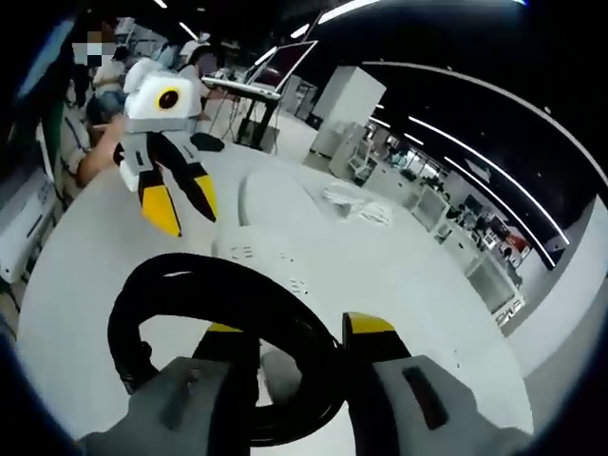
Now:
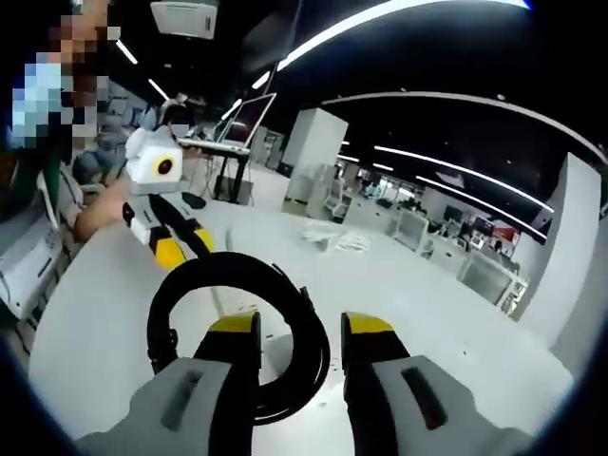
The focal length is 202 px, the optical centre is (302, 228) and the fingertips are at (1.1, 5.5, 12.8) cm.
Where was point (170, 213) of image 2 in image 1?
[171, 155]
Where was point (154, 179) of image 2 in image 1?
[154, 114]
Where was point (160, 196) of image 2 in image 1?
[161, 134]
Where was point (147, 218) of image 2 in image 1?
[139, 161]
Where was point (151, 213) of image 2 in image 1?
[145, 154]
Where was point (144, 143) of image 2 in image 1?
[148, 74]
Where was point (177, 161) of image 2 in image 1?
[185, 93]
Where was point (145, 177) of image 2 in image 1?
[143, 111]
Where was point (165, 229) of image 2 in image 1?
[158, 174]
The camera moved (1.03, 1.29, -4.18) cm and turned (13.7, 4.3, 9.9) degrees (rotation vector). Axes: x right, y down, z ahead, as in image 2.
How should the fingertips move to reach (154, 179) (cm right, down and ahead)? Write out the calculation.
In image 1: (154, 114)
Lens distortion: too large to triangulate
Estimated depth ≈ 19.1 cm
Right of the camera ≈ -17.9 cm
Down from the camera ≈ -5.9 cm
From the fingertips = (right, down, depth) − fingertips = (-17.9, -5.9, 19.1) − (1.1, 5.5, 12.8) = (-19.0, -11.4, 6.3) cm
Is that point where the fingertips would close? no
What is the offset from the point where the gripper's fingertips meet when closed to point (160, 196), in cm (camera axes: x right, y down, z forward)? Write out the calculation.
In image 1: (161, 134)
Lens distortion: too large to triangulate
Estimated depth ≈ 21.1 cm
Right of the camera ≈ -18.3 cm
Down from the camera ≈ -4.1 cm
From the fingertips = (right, down, depth) − fingertips = (-18.3, -4.1, 21.1) − (1.1, 5.5, 12.8) = (-19.4, -9.6, 8.3) cm
Is that point where the fingertips would close? no
